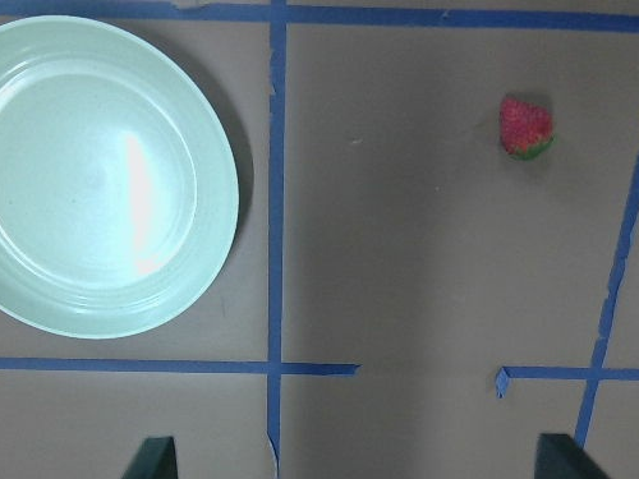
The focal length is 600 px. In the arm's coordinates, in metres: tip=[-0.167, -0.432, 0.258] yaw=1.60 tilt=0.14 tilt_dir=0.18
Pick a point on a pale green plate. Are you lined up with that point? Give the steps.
Pale green plate: at (76, 173)
Going straight down, the gripper lands at: (327, 231)
Error right in the picture ≈ -0.163 m
Error up in the picture ≈ 0.044 m
Picture right, in the arm's axes = (cos(yaw), sin(yaw)) = (cos(1.60), sin(1.60)) = (-0.029, 1.000)
Picture up, in the arm's axes = (-sin(yaw), cos(yaw)) = (-1.000, -0.029)
Move = error right × picture right + error up × picture up = -0.163 × (-0.029, 1.000) + 0.044 × (-1.000, -0.029) = (-0.039, -0.164) m
Target = tip + move = (-0.167, -0.432) + (-0.039, -0.164) = (-0.206, -0.596) m
Distance to move = √((-0.039)² + (-0.164)²) = 0.169 m
Lined up (within 0.02 m)? 0.169 ≥ 0.02, so no
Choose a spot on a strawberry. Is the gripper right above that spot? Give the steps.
Strawberry: at (527, 137)
Going straight down, the gripper lands at: (327, 231)
Error right in the picture ≈ 0.119 m
Error up in the picture ≈ 0.062 m
Picture right, in the arm's axes = (cos(yaw), sin(yaw)) = (cos(1.60), sin(1.60)) = (-0.029, 1.000)
Picture up, in the arm's axes = (-sin(yaw), cos(yaw)) = (-1.000, -0.029)
Move = error right × picture right + error up × picture up = 0.119 × (-0.029, 1.000) + 0.062 × (-1.000, -0.029) = (-0.065, 0.117) m
Target = tip + move = (-0.167, -0.432) + (-0.065, 0.117) = (-0.232, -0.315) m
Distance to move = √((-0.065)² + 0.117²) = 0.134 m
Lined up (within 0.02 m)? 0.134 ≥ 0.02, so no
